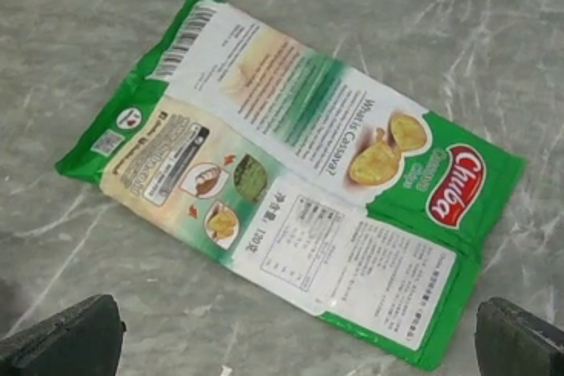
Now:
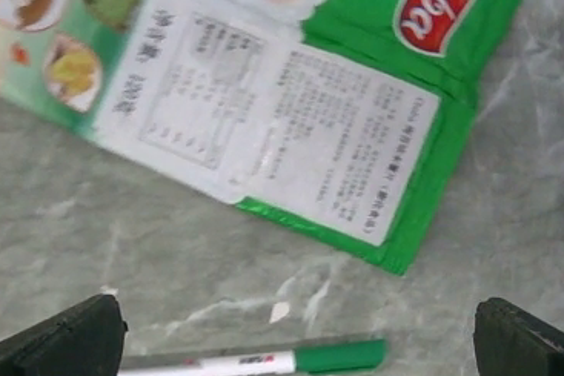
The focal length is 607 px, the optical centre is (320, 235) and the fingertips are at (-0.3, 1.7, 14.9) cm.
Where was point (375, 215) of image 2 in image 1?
[413, 329]
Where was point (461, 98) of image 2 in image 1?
[470, 256]
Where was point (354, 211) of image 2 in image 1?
[399, 324]
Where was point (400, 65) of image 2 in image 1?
[430, 232]
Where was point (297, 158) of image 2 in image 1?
[361, 287]
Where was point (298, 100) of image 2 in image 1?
[364, 251]
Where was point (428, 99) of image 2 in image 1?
[448, 254]
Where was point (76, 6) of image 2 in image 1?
[230, 186]
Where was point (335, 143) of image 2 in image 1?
[387, 279]
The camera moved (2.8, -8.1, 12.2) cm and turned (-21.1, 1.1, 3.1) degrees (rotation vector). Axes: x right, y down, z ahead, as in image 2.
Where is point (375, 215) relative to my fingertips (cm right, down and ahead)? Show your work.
In image 1: (413, 329)
Lens distortion: small
Corrected for the turn = (413, 329) rotated by (21.1, -1.1, -3.1) degrees = (401, 98)
Shift in y = 98 - 215 = -117 px
Pixels from centre = 98 - 235 = -137 px
Depth = (focal length × move down - pixels from centre × move ahead) / shift = (607 × (-8.1) - (-137) × 12.2) / (-117) = (-4916.7 - (-1671.4)) / (-117) = -3245.3 / (-117) = 27.7 cm
Right of the camera = (x - centre x) × depth / focal length = (375 - 320) × 27.7 / 607 = 2.5 cm
Down from the camera = (y - centre y) × depth / focal length = (215 - 235) × 27.7 / 607 = -0.9 cm
Offset = (right, down, depth) - fingertips = (2.5, -0.9, 27.7) - (-0.3, 1.7, 14.9) = (2.8, -2.6, 12.8) cm
Would the fingertips close on that exact spot? no
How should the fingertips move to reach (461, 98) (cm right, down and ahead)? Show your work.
In image 1: (470, 256)
Lens distortion: small
Corrected for the turn = (470, 256) rotated by (21.1, -1.1, -3.1) degrees = (461, 17)
Shift in y = 17 - 98 = -81 px
Pixels from centre = 17 - 235 = -218 px
Depth = (focal length × move down - pixels from centre × move ahead) / shift = (607 × (-8.1) - (-218) × 12.2) / (-81) = (-4916.7 - (-2659.6)) / (-81) = -2257.1 / (-81) = 27.9 cm
Right of the camera = (x - centre x) × depth / focal length = (461 - 320) × 27.9 / 607 = 6.5 cm
Down from the camera = (y - centre y) × depth / focal length = (98 - 235) × 27.9 / 607 = -6.3 cm
Offset = (right, down, depth) - fingertips = (6.5, -6.3, 27.9) - (-0.3, 1.7, 14.9) = (6.8, -8.0, 13.0) cm
Would the fingertips close on that exact spot? no
